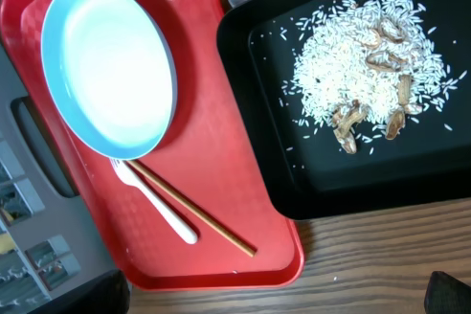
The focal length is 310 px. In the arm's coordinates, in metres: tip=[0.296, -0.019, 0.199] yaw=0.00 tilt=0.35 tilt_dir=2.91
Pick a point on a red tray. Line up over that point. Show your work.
Red tray: pixel (201, 159)
Going straight down, the gripper lands at: (354, 137)
Gap right in the image: about -0.166 m
Gap up in the image: about -0.041 m
Image right, in the arm's axes = (cos(yaw), sin(yaw)) = (cos(0.00), sin(0.00)) = (1.000, 0.000)
Image up, in the arm's axes = (-sin(yaw), cos(yaw)) = (0.000, 1.000)
Move = gap right * image right + gap up * image up = -0.166 * (1.000, 0.000) + (-0.041) * (0.000, 1.000) = (-0.166, -0.041) m
Target = tip + move = (0.296, -0.019) + (-0.166, -0.041) = (0.130, -0.060) m
Distance to move = sqrt((-0.166)^2 + (-0.041)^2) = 0.171 m
Already lined up (within 0.02 m)? 0.171 >= 0.02, so no
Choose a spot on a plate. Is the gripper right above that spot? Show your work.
Plate: pixel (108, 65)
Going straight down, the gripper lands at: (354, 137)
Gap right in the image: about -0.276 m
Gap up in the image: about 0.058 m
Image right, in the arm's axes = (cos(yaw), sin(yaw)) = (cos(0.00), sin(0.00)) = (1.000, 0.000)
Image up, in the arm's axes = (-sin(yaw), cos(yaw)) = (0.000, 1.000)
Move = gap right * image right + gap up * image up = -0.276 * (1.000, 0.000) + 0.058 * (0.000, 1.000) = (-0.276, 0.058) m
Target = tip + move = (0.296, -0.019) + (-0.276, 0.058) = (0.020, 0.039) m
Distance to move = sqrt((-0.276)^2 + 0.058^2) = 0.282 m
Lined up (within 0.02 m)? 0.282 >= 0.02, so no
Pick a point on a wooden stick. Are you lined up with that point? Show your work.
Wooden stick: pixel (133, 163)
Going straight down, the gripper lands at: (354, 137)
Gap right in the image: about -0.261 m
Gap up in the image: about -0.055 m
Image right, in the arm's axes = (cos(yaw), sin(yaw)) = (cos(0.00), sin(0.00)) = (1.000, 0.000)
Image up, in the arm's axes = (-sin(yaw), cos(yaw)) = (0.000, 1.000)
Move = gap right * image right + gap up * image up = -0.261 * (1.000, 0.000) + (-0.055) * (0.000, 1.000) = (-0.261, -0.055) m
Target = tip + move = (0.296, -0.019) + (-0.261, -0.055) = (0.035, -0.074) m
Distance to move = sqrt((-0.261)^2 + (-0.055)^2) = 0.267 m
Lined up (within 0.02 m)? 0.267 >= 0.02, so no
